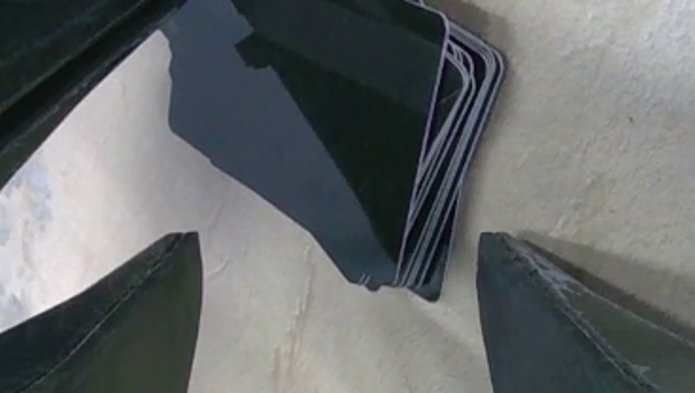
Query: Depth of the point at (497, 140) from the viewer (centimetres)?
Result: 14.9
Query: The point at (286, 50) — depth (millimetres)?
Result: 169
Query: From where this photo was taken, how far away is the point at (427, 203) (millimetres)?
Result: 154
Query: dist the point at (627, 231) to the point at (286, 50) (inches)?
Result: 3.0
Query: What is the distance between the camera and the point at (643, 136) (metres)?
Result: 0.128
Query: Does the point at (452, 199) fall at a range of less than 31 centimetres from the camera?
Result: yes
